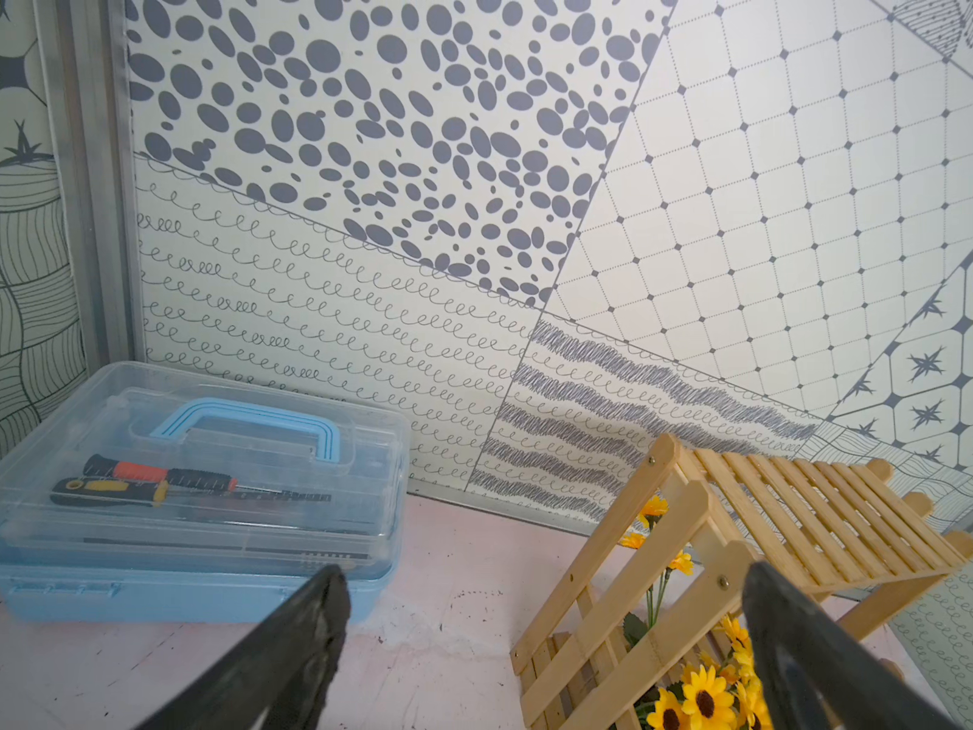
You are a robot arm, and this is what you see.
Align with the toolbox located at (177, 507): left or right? Left
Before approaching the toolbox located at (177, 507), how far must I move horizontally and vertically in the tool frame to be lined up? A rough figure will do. Left 28 cm and down 15 cm
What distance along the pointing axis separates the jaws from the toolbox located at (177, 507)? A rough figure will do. Roughly 17 cm
